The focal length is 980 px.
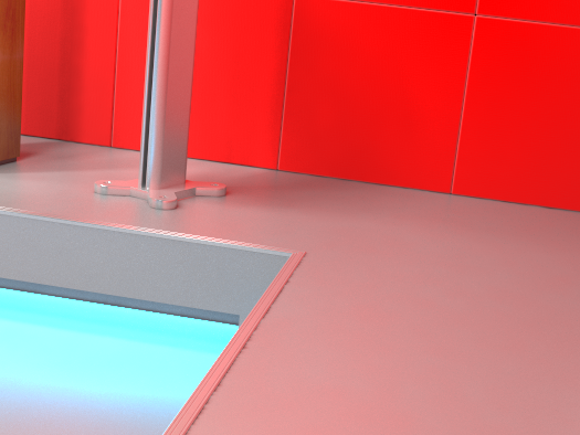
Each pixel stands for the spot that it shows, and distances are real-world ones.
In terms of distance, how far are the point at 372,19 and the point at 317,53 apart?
0.18 m

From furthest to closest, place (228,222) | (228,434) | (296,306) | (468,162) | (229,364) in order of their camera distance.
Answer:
(468,162) → (228,222) → (296,306) → (229,364) → (228,434)

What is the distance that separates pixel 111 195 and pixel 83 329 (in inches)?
13.4

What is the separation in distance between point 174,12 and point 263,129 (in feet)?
1.99

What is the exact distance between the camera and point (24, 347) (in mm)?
2072

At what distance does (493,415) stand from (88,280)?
3.47 ft

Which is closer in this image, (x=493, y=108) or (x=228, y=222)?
(x=228, y=222)

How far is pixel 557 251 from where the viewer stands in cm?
226

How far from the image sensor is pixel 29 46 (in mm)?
2877

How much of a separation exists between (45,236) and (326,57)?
3.23 feet

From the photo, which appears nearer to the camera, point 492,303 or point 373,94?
point 492,303

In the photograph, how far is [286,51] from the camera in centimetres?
273

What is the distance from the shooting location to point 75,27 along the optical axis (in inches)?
112

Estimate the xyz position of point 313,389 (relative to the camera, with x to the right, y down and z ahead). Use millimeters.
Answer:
(34, 244, 1401)

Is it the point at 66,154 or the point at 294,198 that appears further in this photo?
the point at 66,154

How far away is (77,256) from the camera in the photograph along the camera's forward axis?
2.13 metres

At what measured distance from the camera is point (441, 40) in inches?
104

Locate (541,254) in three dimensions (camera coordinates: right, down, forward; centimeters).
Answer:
(57, 8, 221)

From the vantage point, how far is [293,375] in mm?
1440

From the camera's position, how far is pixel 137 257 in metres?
2.10

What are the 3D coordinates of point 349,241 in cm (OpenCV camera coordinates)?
(13, 5, 217)

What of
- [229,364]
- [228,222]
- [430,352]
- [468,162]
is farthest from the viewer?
[468,162]

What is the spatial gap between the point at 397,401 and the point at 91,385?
76 cm
